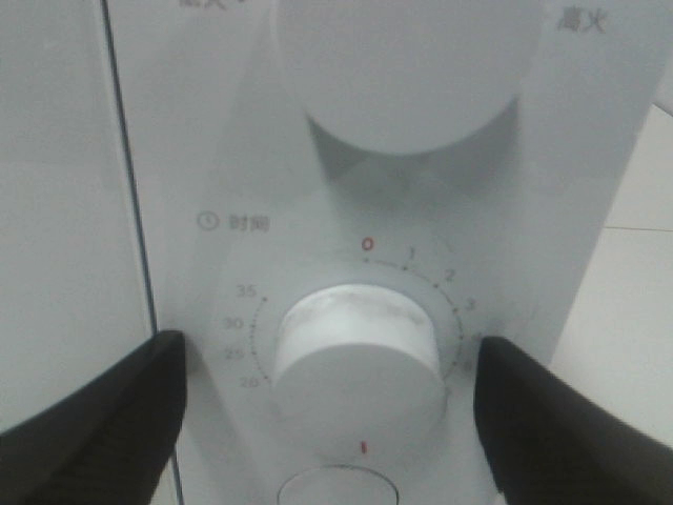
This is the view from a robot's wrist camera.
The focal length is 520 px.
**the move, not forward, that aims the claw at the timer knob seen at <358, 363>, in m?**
right by 0.004 / up by 0.012

